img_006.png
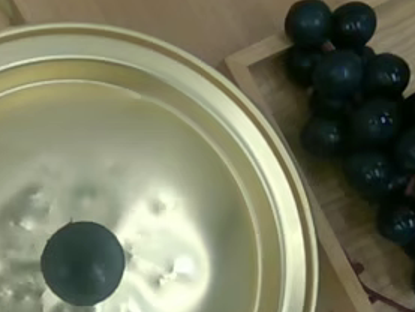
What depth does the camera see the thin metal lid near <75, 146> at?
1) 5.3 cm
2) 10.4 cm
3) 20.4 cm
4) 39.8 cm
3
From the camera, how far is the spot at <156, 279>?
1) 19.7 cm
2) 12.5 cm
1
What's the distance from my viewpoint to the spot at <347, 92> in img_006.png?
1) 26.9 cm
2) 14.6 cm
1
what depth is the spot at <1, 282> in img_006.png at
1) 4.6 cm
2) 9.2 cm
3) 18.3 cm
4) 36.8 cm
3
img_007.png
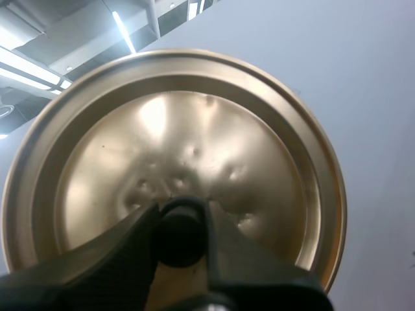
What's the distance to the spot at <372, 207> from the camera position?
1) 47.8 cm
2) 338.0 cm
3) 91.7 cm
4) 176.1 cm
1
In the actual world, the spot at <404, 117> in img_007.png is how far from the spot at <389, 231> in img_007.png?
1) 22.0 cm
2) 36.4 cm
1
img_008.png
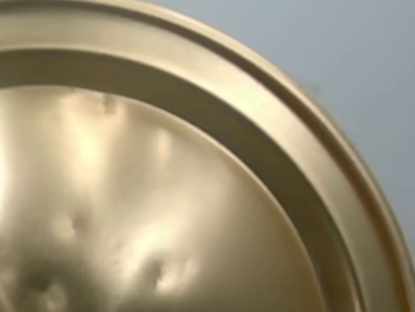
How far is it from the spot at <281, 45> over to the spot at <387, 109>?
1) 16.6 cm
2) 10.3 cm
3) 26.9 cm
2
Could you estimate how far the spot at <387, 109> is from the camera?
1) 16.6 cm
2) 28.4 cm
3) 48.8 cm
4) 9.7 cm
3
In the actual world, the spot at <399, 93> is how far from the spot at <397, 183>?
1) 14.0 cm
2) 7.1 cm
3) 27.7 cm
2
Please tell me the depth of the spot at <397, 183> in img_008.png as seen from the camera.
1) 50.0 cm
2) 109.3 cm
1
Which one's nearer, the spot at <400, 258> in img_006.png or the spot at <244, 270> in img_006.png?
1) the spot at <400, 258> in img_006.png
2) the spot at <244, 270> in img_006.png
2
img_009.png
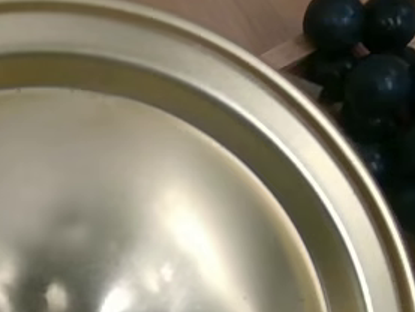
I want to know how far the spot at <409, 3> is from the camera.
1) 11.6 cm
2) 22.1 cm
2
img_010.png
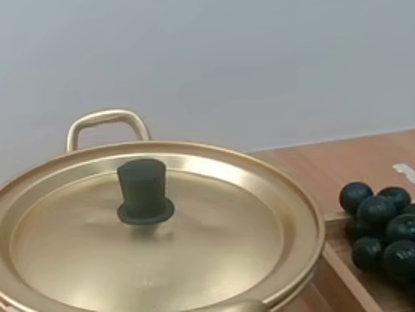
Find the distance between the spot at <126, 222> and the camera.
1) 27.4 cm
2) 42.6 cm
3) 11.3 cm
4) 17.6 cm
1
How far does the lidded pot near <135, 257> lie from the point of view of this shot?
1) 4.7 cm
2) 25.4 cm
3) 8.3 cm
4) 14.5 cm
2
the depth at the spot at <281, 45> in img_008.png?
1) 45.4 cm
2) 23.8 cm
1
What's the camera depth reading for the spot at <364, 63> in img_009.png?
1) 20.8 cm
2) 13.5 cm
1
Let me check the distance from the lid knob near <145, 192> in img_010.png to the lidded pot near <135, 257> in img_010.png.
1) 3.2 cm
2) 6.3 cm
1
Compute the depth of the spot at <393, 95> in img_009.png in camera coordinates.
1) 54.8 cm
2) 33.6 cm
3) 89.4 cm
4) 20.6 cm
4
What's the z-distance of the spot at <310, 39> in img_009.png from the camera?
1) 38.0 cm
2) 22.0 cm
2
